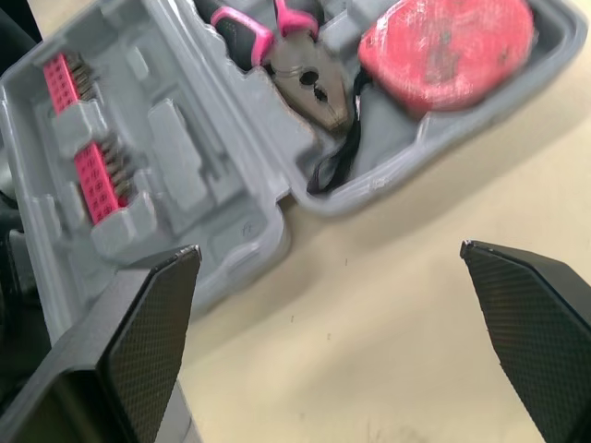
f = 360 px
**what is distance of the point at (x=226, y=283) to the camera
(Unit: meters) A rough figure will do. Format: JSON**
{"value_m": 0.15}

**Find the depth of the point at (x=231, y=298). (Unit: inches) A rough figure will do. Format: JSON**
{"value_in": 6}

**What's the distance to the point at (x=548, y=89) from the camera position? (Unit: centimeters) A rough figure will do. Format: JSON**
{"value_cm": 15}

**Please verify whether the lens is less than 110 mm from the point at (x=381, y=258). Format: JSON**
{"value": false}

